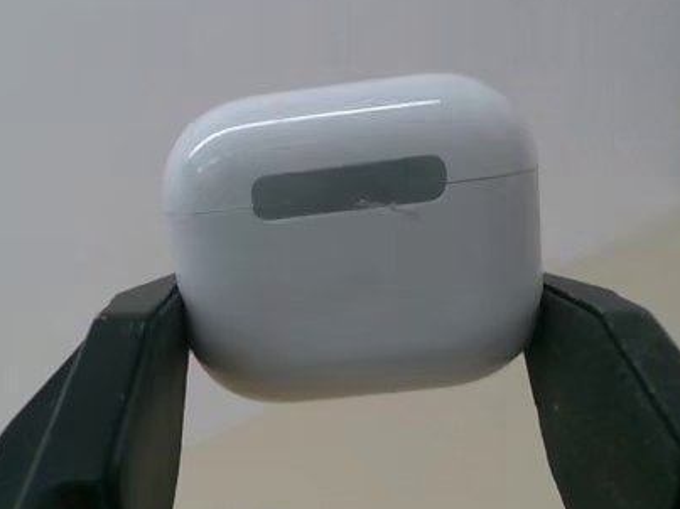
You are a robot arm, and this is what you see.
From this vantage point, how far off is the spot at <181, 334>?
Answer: 9.1 centimeters.
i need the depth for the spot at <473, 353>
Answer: 8.9 centimeters.
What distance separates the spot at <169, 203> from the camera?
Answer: 8.3 centimeters.
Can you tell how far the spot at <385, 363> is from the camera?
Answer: 8.8 centimeters.
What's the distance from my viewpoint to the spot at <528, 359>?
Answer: 9.8 centimeters.
